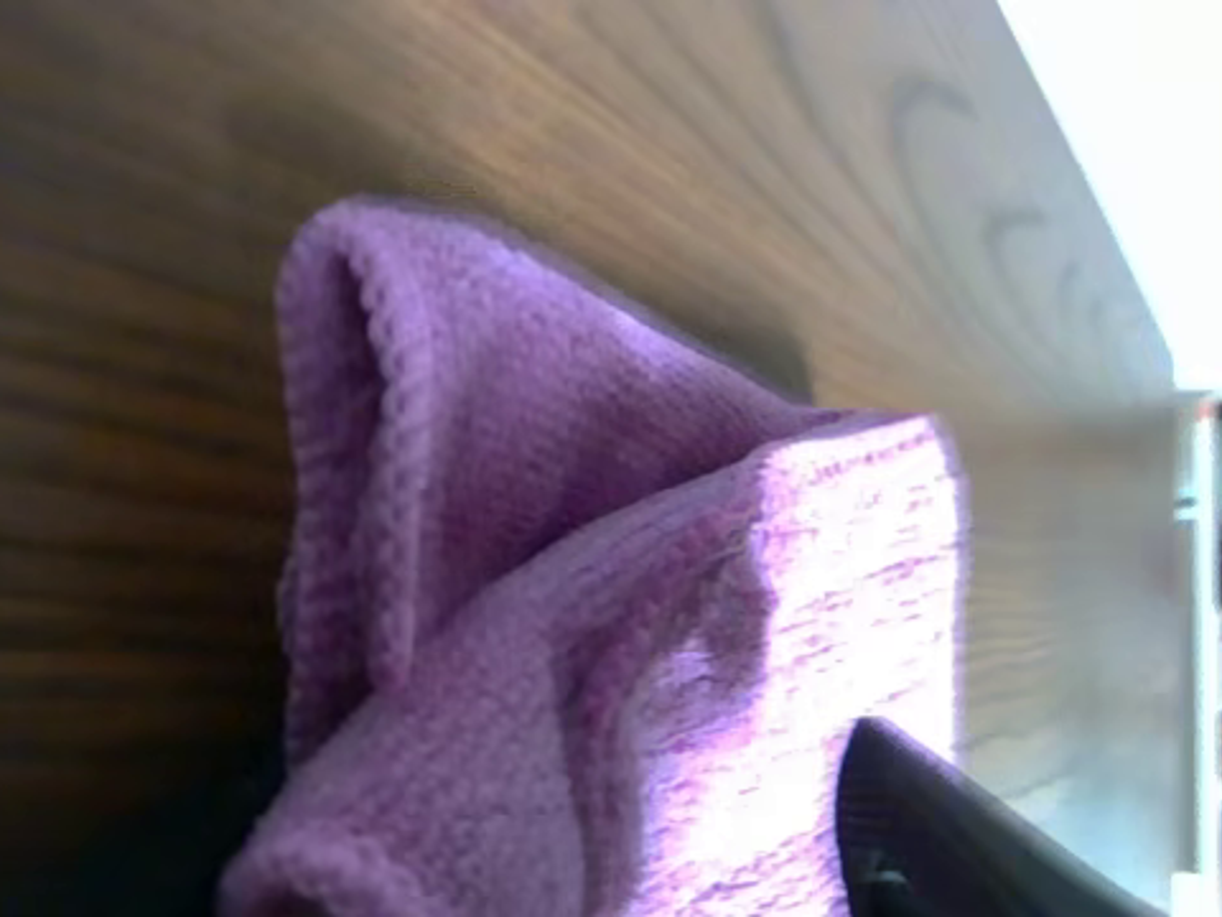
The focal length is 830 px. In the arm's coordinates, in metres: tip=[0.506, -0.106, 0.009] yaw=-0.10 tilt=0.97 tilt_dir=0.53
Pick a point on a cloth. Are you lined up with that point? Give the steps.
Cloth: pixel (622, 582)
Going straight down, the gripper lands at: (423, 714)
Gap right in the picture: about 0.002 m
Gap up in the picture: about 0.020 m
Picture right, in the arm's axes = (cos(yaw), sin(yaw)) = (cos(-0.10), sin(-0.10)) = (0.995, -0.100)
Picture up, in the arm's axes = (-sin(yaw), cos(yaw)) = (0.100, 0.995)
Move = gap right * picture right + gap up * picture up = 0.002 * (0.995, -0.100) + 0.020 * (0.100, 0.995) = (0.004, 0.020) m
New position = tip + move = (0.506, -0.106) + (0.004, 0.020) = (0.510, -0.086) m
Length of the move = sqrt(0.004^2 + 0.020^2) = 0.02040 m
Lined up (within 0.02 m)? 0.02040 >= 0.02, so no
